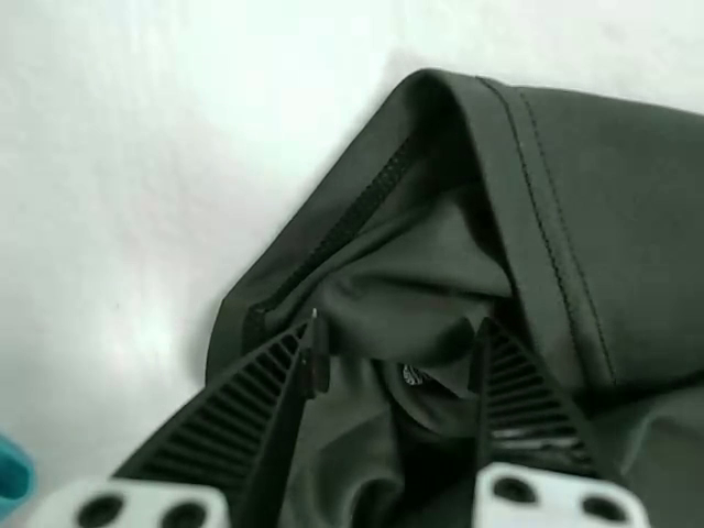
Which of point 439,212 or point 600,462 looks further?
point 439,212

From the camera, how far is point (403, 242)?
0.386ft

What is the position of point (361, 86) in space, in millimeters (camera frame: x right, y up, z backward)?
(5, 43, -126)

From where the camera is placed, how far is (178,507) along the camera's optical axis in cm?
7.2

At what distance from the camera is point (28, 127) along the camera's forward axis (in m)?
0.129

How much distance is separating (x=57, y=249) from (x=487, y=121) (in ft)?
0.386

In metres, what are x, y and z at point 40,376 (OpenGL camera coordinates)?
(-0.091, -0.036, -0.152)

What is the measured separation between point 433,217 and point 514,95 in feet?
0.104

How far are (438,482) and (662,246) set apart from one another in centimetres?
8.7

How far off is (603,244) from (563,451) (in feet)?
0.178

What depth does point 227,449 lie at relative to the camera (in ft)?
0.280

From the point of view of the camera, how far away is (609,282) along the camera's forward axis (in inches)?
4.58

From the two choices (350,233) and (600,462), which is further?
(350,233)

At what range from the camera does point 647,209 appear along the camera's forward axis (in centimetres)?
11.8

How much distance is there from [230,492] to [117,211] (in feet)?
0.287

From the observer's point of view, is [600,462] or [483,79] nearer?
[600,462]

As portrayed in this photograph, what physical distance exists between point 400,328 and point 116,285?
0.082 metres

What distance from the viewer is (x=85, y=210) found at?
0.136 metres

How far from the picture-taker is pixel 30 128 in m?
0.129

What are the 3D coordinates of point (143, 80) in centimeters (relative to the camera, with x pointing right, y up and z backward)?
(-4.9, 4.4, -12.5)

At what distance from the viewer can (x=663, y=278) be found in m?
0.119
